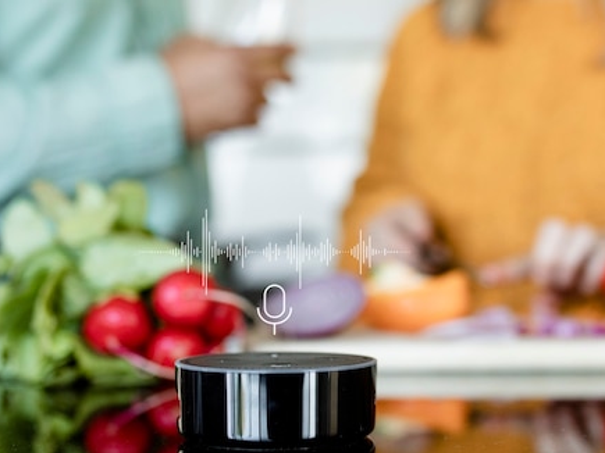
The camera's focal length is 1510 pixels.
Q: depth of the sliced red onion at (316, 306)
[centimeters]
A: About 104.6 cm.
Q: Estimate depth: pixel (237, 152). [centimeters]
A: Its depth is about 179.2 cm.
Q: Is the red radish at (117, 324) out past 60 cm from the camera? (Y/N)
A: Y
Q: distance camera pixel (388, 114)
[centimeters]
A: It's roughly 170.4 cm from the lens.
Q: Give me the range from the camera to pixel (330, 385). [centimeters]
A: Looks like 64.2 cm.
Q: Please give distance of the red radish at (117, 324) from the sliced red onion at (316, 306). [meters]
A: Somewhere around 0.193 m.
